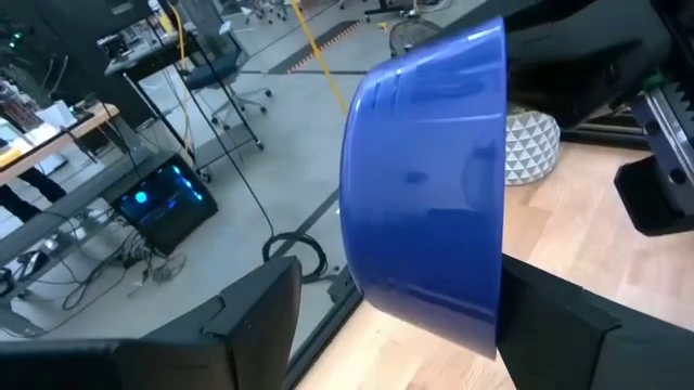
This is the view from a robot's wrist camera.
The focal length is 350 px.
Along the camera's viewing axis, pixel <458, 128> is 8.0 centimeters out.
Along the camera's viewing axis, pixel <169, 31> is 222.9 centimeters out.
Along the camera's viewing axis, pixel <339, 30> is 446.9 centimeters out.
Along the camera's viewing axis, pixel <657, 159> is 15.1 centimeters out.
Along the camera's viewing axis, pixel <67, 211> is 199.2 centimeters out.
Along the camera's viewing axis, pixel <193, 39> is 231.0 centimeters out.
